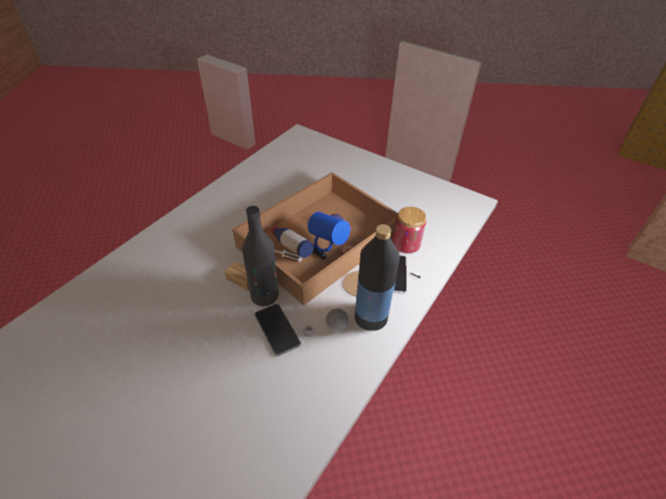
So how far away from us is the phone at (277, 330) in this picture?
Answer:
43.7 inches
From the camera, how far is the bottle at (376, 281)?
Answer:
38.8 inches
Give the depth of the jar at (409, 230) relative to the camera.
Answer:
48.9 inches
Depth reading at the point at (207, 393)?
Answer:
39.3 inches
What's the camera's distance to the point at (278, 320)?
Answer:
44.5 inches
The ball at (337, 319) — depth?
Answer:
42.7 inches
